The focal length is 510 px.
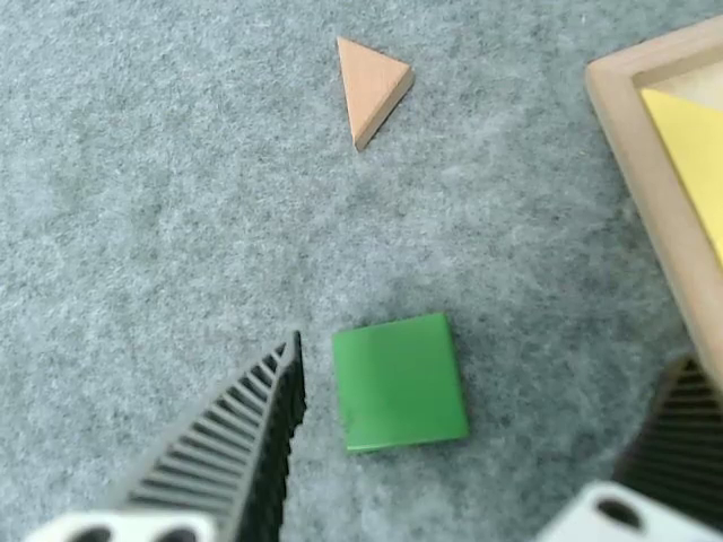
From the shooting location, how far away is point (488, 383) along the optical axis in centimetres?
14.7

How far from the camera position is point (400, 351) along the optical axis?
14.7 cm

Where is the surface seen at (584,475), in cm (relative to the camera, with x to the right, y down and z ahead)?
(5.8, 5.1, 13.4)

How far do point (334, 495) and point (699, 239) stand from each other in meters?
0.122

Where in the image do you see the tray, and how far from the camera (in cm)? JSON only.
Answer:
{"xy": [639, 158], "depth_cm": 14.0}

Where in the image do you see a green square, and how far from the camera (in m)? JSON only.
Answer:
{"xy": [399, 381], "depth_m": 0.145}

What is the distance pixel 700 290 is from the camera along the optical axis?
0.129 meters

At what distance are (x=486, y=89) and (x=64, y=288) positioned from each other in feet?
0.572

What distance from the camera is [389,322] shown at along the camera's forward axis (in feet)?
0.493

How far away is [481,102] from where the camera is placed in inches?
6.68

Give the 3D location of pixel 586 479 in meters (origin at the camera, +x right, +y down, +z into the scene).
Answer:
(0.059, 0.052, 0.134)

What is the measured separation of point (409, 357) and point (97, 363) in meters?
0.118

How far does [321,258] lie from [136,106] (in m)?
0.111

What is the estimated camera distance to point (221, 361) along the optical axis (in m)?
0.172

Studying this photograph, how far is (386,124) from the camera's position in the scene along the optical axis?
0.178 metres

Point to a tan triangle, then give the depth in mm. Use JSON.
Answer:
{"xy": [373, 81], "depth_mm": 178}

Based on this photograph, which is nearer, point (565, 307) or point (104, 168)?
point (565, 307)

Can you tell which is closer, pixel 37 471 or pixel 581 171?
pixel 581 171

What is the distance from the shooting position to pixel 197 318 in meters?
0.180

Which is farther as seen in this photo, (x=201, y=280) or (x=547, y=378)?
(x=201, y=280)
